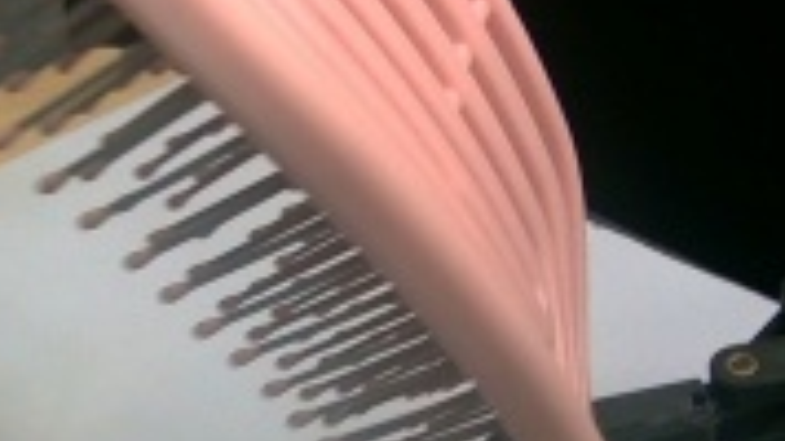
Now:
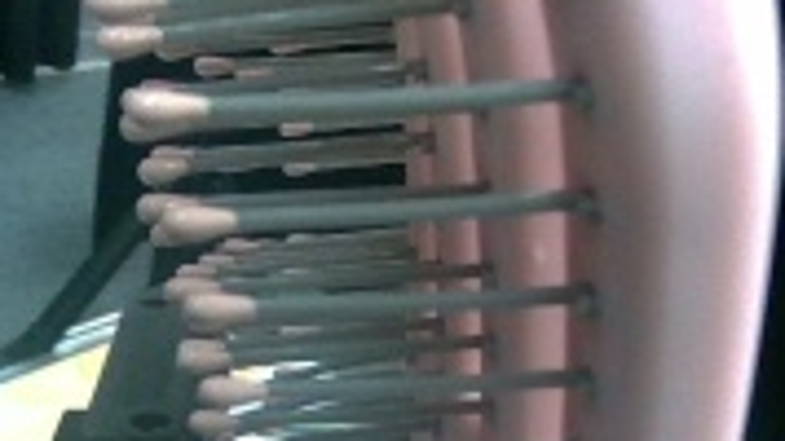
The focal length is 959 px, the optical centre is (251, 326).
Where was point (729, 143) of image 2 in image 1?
moved
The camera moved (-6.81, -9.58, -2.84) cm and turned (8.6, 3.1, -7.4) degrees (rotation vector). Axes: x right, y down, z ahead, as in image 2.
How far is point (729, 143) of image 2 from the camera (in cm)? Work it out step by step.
Same point in image 1: it moved, so can't triangulate
Depth ≈ 5.5 cm
